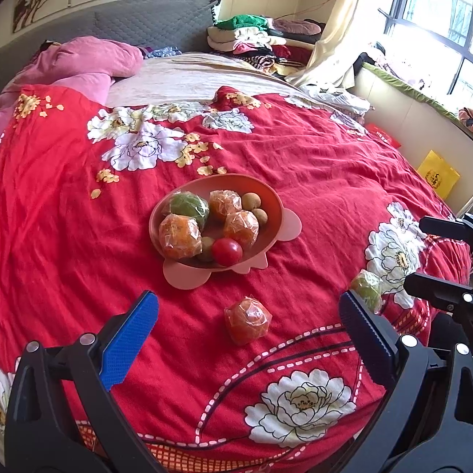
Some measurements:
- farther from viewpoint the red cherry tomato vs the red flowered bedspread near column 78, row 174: the red flowered bedspread
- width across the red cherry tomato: 0.03 m
